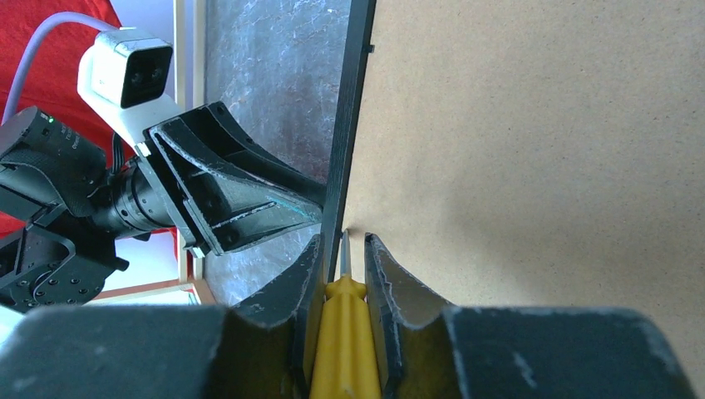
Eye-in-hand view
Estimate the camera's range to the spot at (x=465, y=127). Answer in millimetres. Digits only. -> 153
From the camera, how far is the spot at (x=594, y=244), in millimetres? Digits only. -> 116
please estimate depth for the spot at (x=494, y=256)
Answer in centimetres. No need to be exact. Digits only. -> 15
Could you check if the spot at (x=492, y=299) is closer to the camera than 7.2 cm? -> no
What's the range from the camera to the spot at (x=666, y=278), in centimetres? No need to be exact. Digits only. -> 10
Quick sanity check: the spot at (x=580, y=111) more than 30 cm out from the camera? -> no
